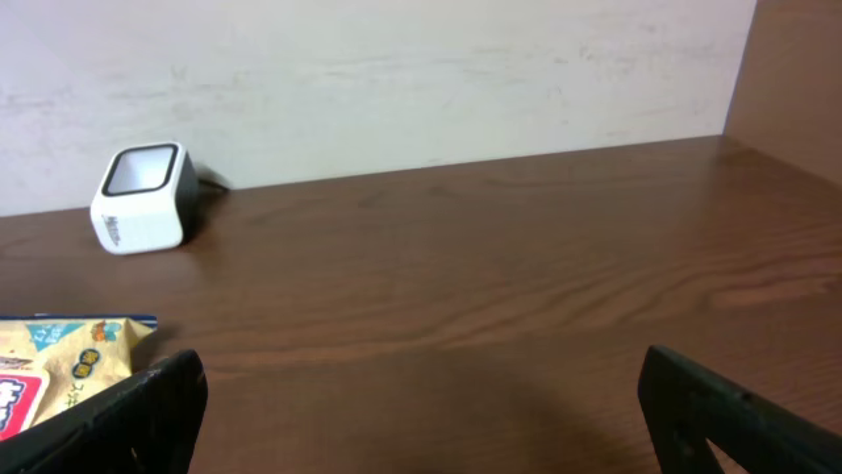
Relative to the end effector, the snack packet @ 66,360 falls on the left.
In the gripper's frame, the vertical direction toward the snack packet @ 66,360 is down.
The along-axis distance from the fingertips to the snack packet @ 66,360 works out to 14.6 cm.
